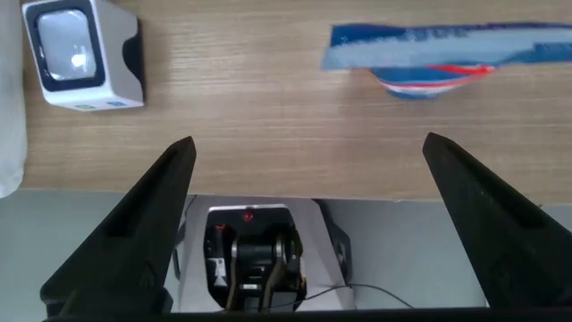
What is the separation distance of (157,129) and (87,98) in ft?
0.259

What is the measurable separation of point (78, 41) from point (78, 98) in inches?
2.38

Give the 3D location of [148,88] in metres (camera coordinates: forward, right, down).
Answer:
(0.361, -0.168, -0.087)

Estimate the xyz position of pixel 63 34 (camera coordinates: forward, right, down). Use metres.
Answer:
(0.308, -0.235, -0.132)

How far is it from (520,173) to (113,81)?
428 millimetres

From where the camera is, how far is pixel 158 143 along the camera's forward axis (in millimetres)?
363

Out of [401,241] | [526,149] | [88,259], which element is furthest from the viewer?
[401,241]

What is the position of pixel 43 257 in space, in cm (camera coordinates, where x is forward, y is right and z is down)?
(126.1, -104.7, 42.3)

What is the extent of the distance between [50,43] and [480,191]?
1.335 feet

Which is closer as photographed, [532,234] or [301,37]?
[532,234]

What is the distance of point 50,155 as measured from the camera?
398 millimetres

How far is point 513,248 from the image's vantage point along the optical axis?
7.2 cm

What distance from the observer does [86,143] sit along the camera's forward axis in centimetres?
38.5

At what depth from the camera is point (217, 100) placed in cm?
34.5

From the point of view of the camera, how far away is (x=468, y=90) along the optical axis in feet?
0.957

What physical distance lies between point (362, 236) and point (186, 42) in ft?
2.991

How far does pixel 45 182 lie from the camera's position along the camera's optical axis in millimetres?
404

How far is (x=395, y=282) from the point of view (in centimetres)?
104.7

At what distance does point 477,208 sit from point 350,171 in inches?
9.17

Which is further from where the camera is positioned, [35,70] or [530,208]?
[35,70]

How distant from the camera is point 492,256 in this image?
0.081 metres

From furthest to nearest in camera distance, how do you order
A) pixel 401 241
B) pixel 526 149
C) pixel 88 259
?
pixel 401 241, pixel 526 149, pixel 88 259

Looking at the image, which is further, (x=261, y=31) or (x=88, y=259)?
(x=261, y=31)
